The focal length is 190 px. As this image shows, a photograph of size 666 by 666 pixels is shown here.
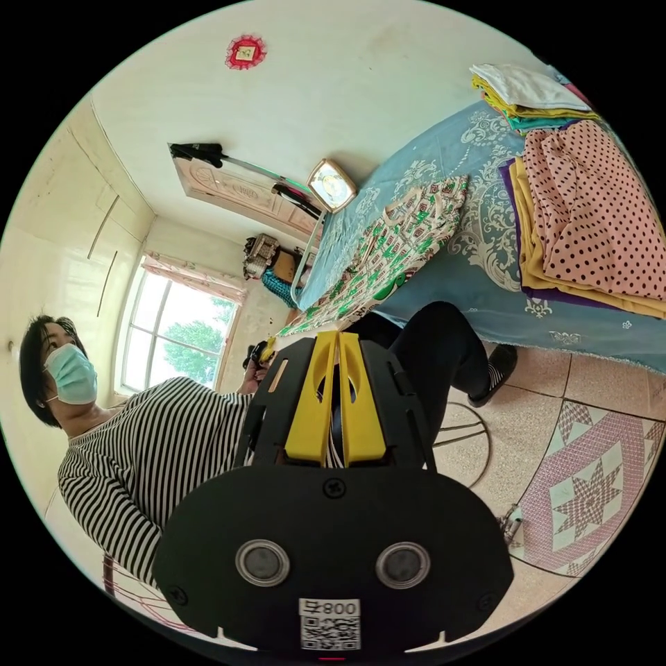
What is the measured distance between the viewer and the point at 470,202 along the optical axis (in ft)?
1.266

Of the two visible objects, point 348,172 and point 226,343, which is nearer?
point 348,172

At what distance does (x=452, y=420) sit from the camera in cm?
81.3

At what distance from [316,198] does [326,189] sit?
0.446ft

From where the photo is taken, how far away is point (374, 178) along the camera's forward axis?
103.5 cm

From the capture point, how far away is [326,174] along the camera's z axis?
1205 millimetres

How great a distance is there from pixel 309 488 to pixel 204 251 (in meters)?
4.247

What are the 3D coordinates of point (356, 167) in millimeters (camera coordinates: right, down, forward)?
(154, -1278, 1109)

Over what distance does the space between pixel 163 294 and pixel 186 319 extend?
0.734 m

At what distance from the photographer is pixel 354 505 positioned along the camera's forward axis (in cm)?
4.1

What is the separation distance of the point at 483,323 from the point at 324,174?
1565 mm

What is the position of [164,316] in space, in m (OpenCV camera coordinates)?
(-3.443, -0.475, 2.988)

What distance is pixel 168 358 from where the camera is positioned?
312.1 centimetres

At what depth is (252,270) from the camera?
9.439 ft

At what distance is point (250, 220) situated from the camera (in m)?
2.362

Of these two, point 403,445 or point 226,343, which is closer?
point 403,445

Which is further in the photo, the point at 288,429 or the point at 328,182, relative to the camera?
the point at 328,182

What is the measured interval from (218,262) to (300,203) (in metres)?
2.442

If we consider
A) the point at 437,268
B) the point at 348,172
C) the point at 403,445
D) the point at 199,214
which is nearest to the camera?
the point at 403,445

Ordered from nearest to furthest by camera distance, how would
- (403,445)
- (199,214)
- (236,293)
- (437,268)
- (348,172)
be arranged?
1. (403,445)
2. (437,268)
3. (348,172)
4. (199,214)
5. (236,293)

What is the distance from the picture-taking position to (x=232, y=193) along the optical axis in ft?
6.024

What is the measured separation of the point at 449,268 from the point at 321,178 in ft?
4.870

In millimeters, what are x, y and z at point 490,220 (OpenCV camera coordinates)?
(375, -286, 326)
